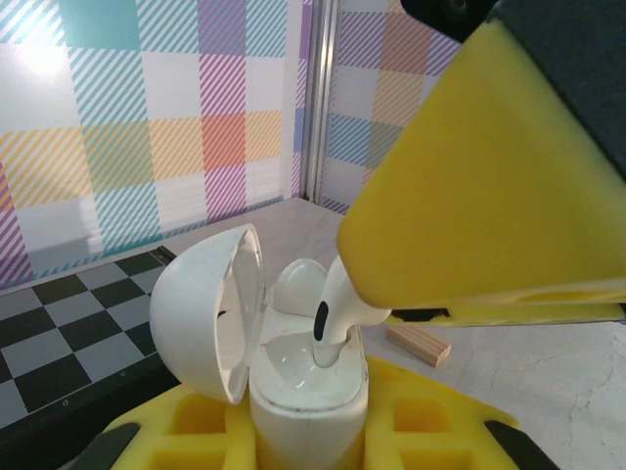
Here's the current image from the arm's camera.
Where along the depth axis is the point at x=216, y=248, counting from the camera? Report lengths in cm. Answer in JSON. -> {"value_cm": 7.2}
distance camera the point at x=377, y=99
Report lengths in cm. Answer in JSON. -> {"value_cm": 68.8}
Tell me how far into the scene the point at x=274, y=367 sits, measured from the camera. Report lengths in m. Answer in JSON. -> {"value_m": 0.064}
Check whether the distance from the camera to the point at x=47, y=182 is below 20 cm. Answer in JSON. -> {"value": false}
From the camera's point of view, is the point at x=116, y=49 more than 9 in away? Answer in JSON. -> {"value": true}
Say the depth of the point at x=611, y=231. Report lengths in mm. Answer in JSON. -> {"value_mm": 37}
